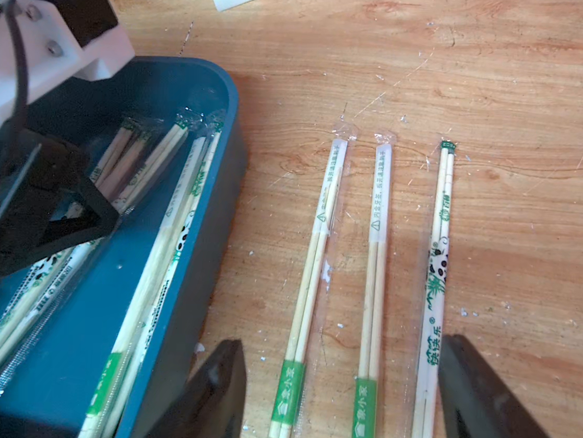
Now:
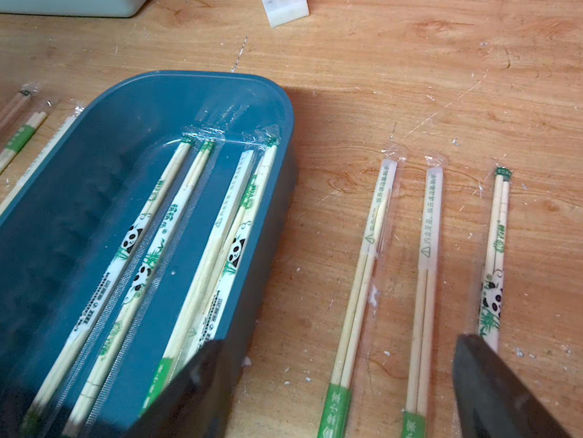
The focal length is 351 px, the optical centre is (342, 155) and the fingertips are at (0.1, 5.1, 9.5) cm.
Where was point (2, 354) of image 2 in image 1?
out of view
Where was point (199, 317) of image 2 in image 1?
[149, 308]
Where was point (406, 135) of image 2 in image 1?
[356, 114]
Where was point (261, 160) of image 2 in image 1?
[210, 146]
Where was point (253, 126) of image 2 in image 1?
[199, 112]
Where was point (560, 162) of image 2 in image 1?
[501, 133]
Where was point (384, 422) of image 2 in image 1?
[338, 391]
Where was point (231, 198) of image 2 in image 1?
[183, 186]
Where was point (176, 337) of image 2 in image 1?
[126, 331]
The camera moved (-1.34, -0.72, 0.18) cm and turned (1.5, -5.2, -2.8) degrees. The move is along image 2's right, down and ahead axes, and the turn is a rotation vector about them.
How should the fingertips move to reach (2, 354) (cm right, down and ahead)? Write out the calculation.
Same point in image 1: out of view, so can't triangulate
Depth ≈ 21.0 cm
Right of the camera ≈ -20.3 cm
Down from the camera ≈ 11.1 cm
From the fingertips = (right, down, depth) − fingertips = (-20.3, 11.1, 21.0) − (0.1, 5.1, 9.5) = (-20.4, 6.0, 11.5) cm
Would the fingertips close on that exact spot? no
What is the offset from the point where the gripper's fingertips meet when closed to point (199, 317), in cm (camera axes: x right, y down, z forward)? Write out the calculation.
Same point in image 1: (149, 308)
Lens distortion: small
With the camera's turn undone = (149, 308) rotated by (-1.5, 5.2, 2.8) degrees = (180, 303)
Parallax in x = 180 − 199 = -19 px
Pixels from centre = 180 − 342 = -162 px
Depth = (focal length × move right − pixels from centre × move ahead) ÷ parallax = (351 × (-1.34) − (-162) × 0.18) ÷ (-19) = (-470.34 − (-29.16)) ÷ (-19) = -441.18 ÷ (-19) = 23.2 cm
Right of the camera ≈ -9.4 cm
Down from the camera ≈ 9.9 cm
From the fingertips = (right, down, depth) − fingertips = (-9.4, 9.9, 23.2) − (0.1, 5.1, 9.5) = (-9.5, 4.8, 13.7) cm
Would the fingertips close on that exact spot? no
